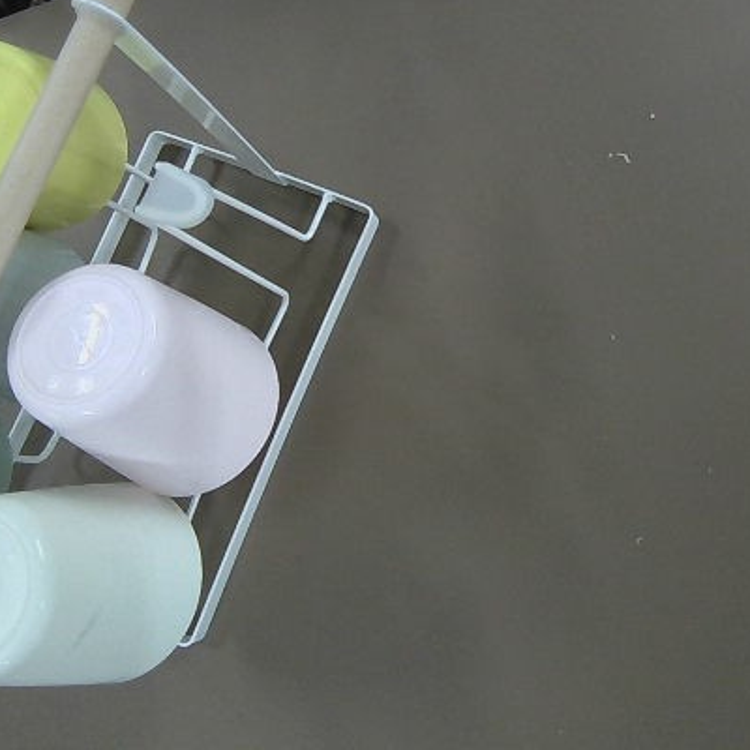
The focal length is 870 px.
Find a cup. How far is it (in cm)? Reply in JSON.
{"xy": [134, 370], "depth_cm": 28.1}
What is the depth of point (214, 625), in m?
0.421
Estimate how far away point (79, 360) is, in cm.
28.2
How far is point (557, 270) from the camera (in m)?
0.433
